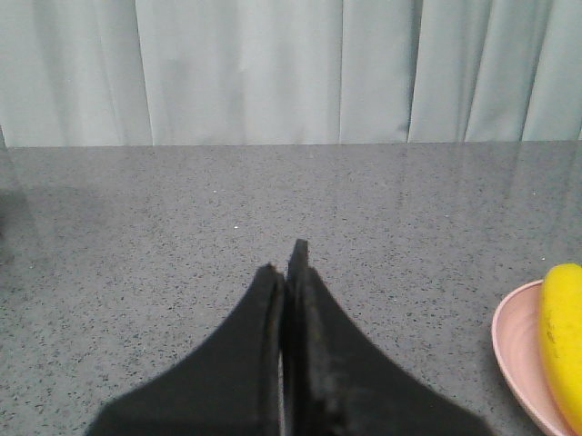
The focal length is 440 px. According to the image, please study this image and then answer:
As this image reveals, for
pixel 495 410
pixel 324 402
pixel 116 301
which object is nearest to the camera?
pixel 324 402

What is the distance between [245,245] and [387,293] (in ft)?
0.53

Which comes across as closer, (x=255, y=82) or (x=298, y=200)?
(x=298, y=200)

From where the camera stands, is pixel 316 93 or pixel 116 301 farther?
pixel 316 93

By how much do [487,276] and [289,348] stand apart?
14.70 inches

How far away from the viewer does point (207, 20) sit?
0.68m

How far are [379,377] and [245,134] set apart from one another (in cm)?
71.8

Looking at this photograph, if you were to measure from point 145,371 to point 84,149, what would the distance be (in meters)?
0.54

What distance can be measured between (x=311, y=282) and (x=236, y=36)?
0.65m

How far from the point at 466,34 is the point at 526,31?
9.7 centimetres

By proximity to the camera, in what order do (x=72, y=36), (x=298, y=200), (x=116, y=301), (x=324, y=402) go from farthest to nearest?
(x=72, y=36)
(x=298, y=200)
(x=116, y=301)
(x=324, y=402)

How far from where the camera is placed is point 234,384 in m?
0.07

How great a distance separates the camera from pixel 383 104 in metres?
0.74

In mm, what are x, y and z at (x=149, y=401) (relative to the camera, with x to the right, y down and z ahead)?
(-19, 27, 59)

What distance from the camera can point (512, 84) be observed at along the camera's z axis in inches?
28.65

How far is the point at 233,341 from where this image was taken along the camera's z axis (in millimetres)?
80

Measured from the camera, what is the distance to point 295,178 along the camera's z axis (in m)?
0.64

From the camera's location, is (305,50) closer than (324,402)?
No

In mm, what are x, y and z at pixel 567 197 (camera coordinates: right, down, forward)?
(350, 0, 570)

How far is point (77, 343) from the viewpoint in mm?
359

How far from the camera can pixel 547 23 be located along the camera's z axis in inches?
27.02

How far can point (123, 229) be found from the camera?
52.1cm

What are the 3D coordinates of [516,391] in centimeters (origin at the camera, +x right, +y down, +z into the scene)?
(13.8, 11.9, 27.6)
